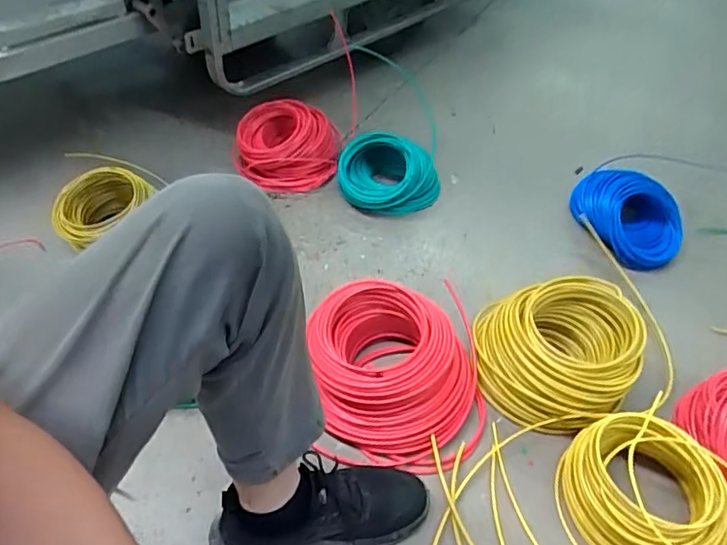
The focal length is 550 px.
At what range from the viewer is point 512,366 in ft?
2.751

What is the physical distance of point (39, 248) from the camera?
1037mm

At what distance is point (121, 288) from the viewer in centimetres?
36.3

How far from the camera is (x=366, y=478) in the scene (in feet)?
2.400

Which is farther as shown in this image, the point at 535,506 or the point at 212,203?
the point at 535,506

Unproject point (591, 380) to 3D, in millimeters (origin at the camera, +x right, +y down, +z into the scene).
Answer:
(335, 159, 807)

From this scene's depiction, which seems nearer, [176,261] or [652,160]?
[176,261]

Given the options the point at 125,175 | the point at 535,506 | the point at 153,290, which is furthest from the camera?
the point at 125,175

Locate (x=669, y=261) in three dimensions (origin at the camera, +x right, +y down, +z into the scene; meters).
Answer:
(0.613, -0.021, 1.105)

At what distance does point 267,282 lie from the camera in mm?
407

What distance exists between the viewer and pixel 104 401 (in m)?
0.369

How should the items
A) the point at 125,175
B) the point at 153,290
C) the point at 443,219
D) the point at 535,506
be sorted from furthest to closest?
the point at 443,219 > the point at 125,175 > the point at 535,506 > the point at 153,290

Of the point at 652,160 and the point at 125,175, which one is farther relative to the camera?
the point at 652,160

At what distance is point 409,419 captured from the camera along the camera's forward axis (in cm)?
79.7

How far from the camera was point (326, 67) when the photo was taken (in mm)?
1471

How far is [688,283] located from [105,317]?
1.074 m

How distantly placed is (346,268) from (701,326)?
670mm

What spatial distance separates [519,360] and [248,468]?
1.483 feet

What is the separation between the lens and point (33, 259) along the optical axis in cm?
101.7

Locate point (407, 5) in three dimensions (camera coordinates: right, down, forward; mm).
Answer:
(136, -823, 1697)

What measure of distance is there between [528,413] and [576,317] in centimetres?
18.0

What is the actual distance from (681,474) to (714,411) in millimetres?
103

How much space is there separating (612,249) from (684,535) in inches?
22.48
